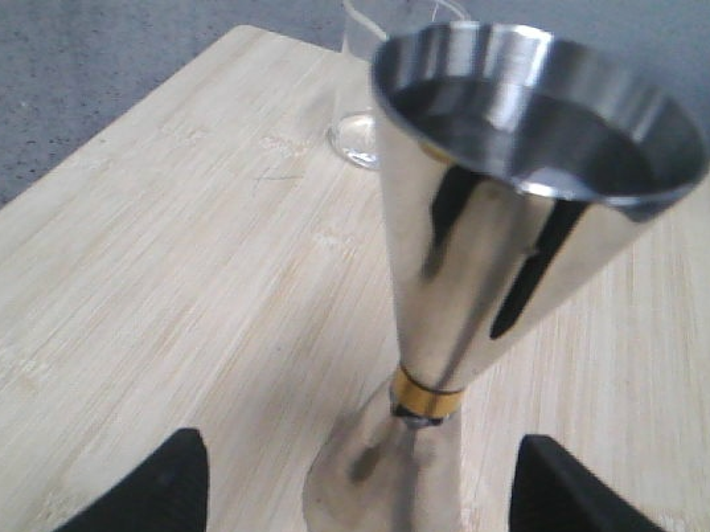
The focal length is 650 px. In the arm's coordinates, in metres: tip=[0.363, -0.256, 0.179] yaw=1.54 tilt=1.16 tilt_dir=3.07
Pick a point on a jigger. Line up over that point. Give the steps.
Jigger: pixel (530, 155)
Spot straight below the gripper: (363, 476)
Error right in the picture ≈ 0.020 m
Error up in the picture ≈ 0.029 m
Picture right, in the arm's axes = (cos(yaw), sin(yaw)) = (cos(1.54), sin(1.54)) = (0.031, 1.000)
Picture up, in the arm's axes = (-sin(yaw), cos(yaw)) = (-1.000, 0.031)
Move = error right × picture right + error up × picture up = 0.020 × (0.031, 1.000) + 0.029 × (-1.000, 0.031) = (-0.028, 0.021) m
Goal = tip + move = (0.363, -0.256) + (-0.028, 0.021) = (0.335, -0.235) m
Distance to move = √((-0.028)² + 0.021²) = 0.035 m
Lined up before moving (within 0.02 m)? 0.035 ≥ 0.02, so no
